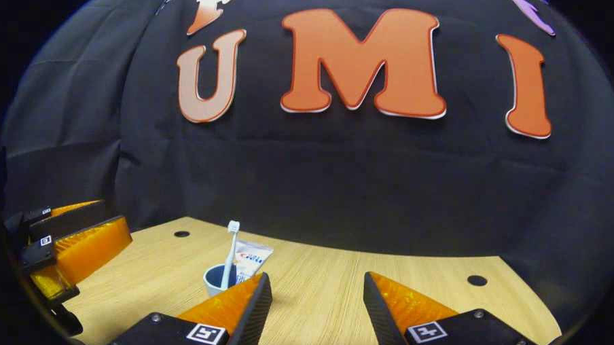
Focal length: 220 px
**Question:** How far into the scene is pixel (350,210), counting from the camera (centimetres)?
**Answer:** about 49.2 centimetres

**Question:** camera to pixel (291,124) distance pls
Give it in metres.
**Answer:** about 0.501 metres

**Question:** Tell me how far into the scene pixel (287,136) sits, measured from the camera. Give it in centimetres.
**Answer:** about 51.0 centimetres

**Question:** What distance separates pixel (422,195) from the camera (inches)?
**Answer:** about 16.7 inches

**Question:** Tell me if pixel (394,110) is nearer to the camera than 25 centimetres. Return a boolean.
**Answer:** false

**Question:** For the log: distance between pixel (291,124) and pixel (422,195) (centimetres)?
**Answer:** about 33.6 centimetres

